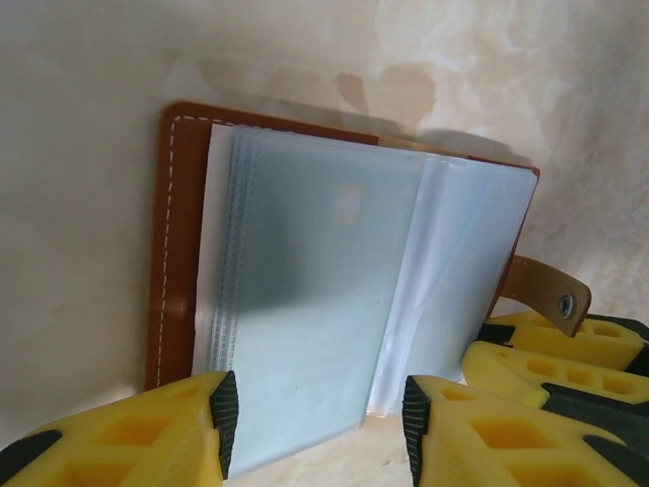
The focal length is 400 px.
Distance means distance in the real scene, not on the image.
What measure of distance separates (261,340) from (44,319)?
0.05 metres

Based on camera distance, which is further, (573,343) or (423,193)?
(573,343)

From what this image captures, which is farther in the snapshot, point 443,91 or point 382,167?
point 443,91

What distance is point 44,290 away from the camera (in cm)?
7.8

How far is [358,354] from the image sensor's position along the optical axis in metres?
0.12

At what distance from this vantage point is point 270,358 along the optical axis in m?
0.10

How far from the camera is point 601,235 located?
0.26 metres

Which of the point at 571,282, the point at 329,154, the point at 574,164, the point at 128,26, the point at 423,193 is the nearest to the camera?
the point at 128,26

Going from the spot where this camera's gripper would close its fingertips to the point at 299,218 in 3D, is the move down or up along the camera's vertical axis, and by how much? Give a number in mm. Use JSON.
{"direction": "up", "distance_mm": 41}

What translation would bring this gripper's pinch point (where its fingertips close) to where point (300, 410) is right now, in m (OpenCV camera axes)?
(-0.006, 0.014, 0.024)

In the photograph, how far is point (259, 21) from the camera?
86 millimetres

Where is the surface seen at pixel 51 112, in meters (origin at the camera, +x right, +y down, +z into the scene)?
(-0.047, -0.024, 0.070)

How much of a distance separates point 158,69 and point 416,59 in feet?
0.24

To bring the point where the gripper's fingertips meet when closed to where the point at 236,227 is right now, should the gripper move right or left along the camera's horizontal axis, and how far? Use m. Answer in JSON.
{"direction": "left", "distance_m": 0.019}

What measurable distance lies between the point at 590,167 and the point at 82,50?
0.24 m

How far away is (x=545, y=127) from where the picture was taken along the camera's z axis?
17.2 cm

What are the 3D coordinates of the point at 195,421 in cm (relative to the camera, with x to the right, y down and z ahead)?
(-2.1, 3.0, 6.8)

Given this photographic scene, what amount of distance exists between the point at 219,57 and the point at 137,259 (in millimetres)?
47

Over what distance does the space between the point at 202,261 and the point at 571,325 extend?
14.6 cm

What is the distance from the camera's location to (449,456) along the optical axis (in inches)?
2.56

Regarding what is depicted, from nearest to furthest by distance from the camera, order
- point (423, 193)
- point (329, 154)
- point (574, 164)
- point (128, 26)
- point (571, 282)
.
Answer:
point (128, 26) → point (329, 154) → point (423, 193) → point (571, 282) → point (574, 164)

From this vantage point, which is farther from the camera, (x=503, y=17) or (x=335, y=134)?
(x=503, y=17)

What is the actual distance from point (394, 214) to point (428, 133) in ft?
0.11

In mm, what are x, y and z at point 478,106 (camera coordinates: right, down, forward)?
(56, -50, 139)

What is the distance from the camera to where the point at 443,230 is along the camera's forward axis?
0.429 feet

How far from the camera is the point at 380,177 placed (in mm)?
107

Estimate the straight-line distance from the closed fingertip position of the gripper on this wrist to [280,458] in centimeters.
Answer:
4.5
